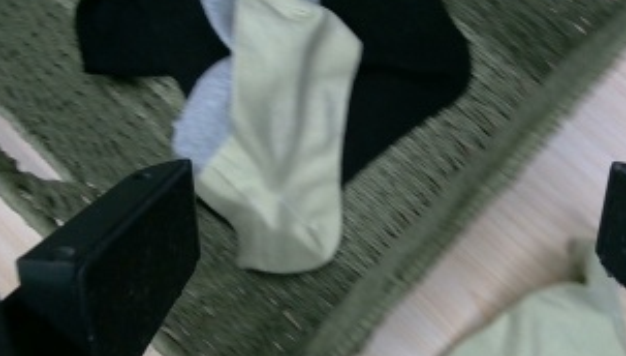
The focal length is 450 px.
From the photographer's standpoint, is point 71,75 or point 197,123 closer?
point 197,123

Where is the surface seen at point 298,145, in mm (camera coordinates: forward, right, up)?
(268, -8, 19)

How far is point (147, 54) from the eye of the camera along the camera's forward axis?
29.5 cm

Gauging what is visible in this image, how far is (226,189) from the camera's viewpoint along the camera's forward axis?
271 mm

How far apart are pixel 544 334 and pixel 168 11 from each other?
30.8cm

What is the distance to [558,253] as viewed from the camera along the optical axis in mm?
263

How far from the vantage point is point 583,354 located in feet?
0.85

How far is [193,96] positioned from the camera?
0.28 metres

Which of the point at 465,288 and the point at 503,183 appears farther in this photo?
the point at 465,288

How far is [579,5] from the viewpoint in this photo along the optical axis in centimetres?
22.7

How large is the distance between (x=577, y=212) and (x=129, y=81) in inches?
11.89

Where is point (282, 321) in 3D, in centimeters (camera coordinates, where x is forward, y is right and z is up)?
(28.3, -1.8, -8.7)

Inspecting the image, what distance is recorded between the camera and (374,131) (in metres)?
0.28

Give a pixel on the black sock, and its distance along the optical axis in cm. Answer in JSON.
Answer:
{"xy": [397, 38], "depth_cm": 26.9}

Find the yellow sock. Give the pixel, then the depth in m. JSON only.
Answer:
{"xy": [284, 110], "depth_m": 0.254}

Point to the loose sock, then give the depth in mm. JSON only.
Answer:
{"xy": [544, 350], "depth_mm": 264}

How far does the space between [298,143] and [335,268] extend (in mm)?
82

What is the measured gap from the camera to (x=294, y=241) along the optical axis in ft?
0.91

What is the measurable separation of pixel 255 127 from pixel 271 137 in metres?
0.01
